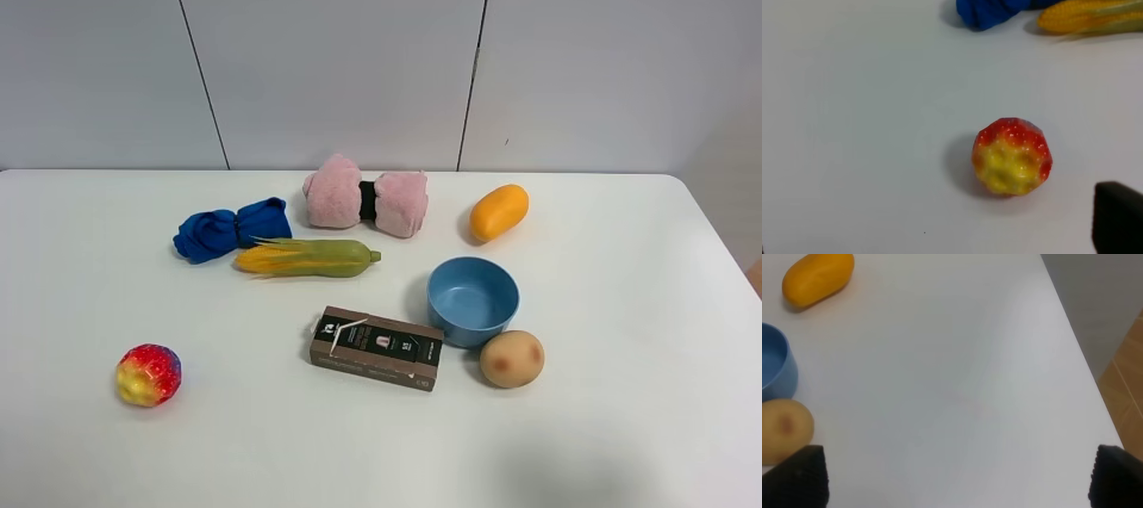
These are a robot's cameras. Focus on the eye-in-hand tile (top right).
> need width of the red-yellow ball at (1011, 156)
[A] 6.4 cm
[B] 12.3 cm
[A] 6.4 cm
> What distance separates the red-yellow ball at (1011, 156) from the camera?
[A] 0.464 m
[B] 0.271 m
[B] 0.271 m
